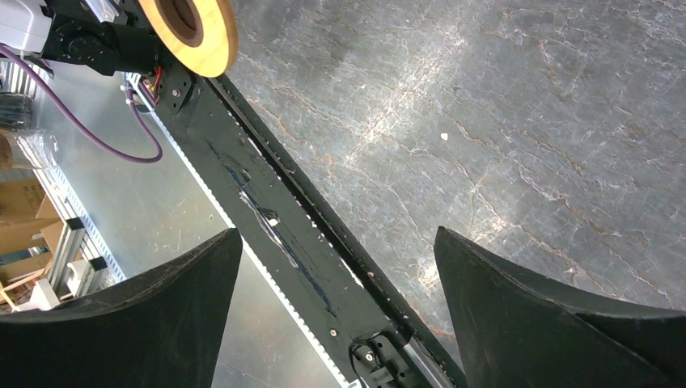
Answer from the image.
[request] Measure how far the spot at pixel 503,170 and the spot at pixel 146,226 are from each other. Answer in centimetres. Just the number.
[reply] 59.4
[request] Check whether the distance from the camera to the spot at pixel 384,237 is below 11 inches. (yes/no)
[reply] No.
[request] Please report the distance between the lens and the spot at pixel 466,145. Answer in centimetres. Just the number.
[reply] 31.9
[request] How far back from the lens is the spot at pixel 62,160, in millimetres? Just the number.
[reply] 752
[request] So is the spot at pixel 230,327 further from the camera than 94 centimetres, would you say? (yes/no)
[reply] No.
